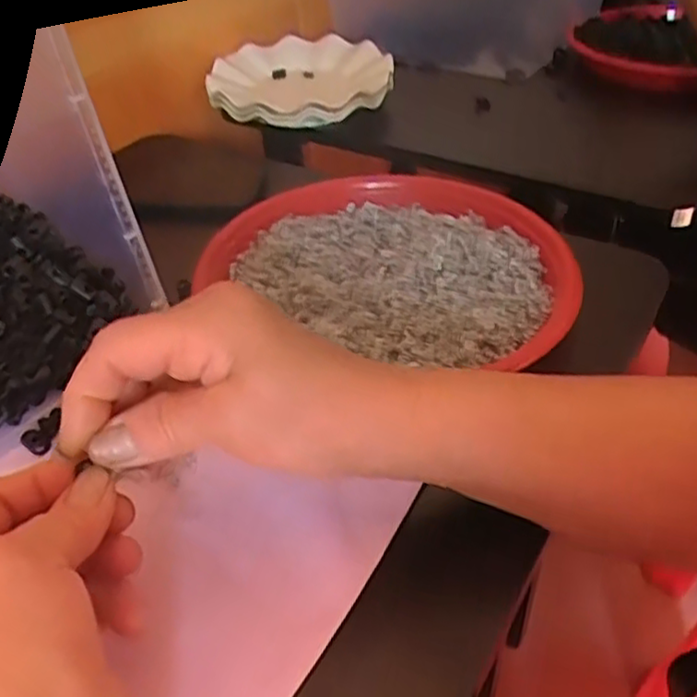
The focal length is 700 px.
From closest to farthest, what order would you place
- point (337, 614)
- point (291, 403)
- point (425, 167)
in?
1. point (291, 403)
2. point (337, 614)
3. point (425, 167)

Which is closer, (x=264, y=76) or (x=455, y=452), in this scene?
(x=455, y=452)

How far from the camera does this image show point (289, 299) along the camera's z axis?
44.2 centimetres

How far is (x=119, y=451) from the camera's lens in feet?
0.867

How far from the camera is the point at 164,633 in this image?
29.4 centimetres

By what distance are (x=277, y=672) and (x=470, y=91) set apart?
68.8cm

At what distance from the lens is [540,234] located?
18.55 inches

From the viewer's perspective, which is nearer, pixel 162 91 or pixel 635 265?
pixel 635 265

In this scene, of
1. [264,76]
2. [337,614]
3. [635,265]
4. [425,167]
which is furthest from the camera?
[264,76]

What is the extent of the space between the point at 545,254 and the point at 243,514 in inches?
10.25

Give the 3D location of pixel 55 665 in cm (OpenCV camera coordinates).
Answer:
(-8.1, 8.7, 19.3)

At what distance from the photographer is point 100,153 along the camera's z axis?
371 mm

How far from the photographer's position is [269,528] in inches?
13.17

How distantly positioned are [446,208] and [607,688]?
84.0 cm

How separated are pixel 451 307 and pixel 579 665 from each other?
2.693 ft

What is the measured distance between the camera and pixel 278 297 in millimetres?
445

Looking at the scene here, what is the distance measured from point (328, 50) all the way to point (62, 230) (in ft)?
1.387

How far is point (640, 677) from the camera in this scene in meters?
1.008

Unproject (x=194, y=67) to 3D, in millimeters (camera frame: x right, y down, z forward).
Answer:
(-146, -265, 663)

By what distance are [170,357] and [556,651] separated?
96.6 cm

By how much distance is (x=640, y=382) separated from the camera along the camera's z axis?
30.8 cm

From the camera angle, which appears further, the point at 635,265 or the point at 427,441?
the point at 635,265

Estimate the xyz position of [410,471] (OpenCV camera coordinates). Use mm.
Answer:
(25, 49, 282)
